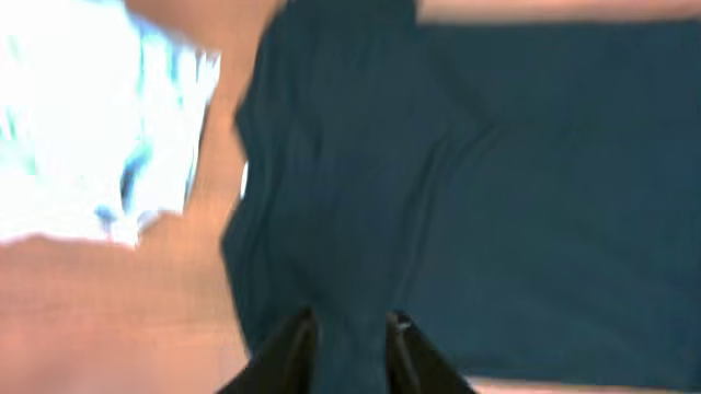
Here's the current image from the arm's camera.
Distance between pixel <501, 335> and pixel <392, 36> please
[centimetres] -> Straight line: 41.3 cm.
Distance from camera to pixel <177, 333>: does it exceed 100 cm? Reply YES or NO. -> NO.
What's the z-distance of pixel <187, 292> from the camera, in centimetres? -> The depth is 45.2 cm.
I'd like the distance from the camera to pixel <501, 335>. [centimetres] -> I'd estimate 44.5 cm.
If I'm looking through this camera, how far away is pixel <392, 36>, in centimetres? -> Around 47.7 cm.
